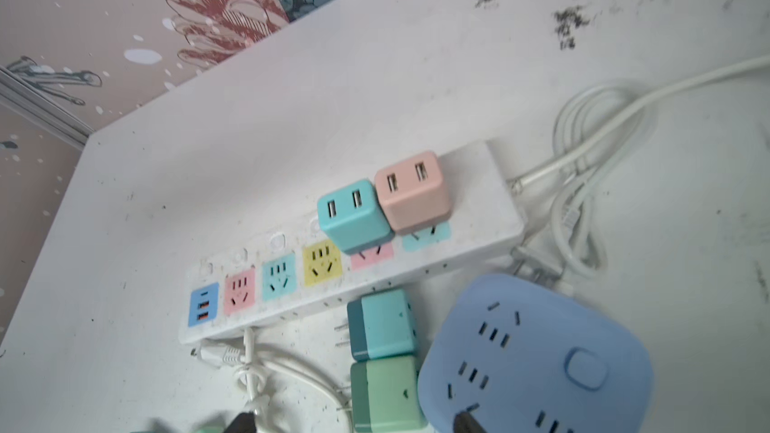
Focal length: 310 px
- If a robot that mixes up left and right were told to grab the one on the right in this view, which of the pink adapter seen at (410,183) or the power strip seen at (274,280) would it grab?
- the power strip
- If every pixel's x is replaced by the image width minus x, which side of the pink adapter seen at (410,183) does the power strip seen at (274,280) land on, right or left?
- right
